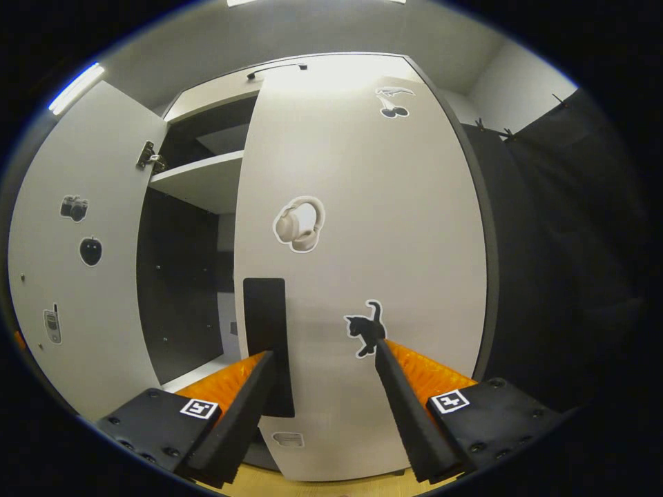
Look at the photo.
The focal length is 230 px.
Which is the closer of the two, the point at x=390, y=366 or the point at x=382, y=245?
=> The point at x=390, y=366 is in front.
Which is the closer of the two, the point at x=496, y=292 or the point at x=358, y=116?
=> The point at x=496, y=292 is in front.
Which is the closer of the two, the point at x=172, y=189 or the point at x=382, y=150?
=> The point at x=382, y=150 is in front.
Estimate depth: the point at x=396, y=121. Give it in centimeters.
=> Around 21.9 cm.
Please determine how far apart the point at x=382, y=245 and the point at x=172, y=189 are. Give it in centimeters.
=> About 38.9 cm apart.
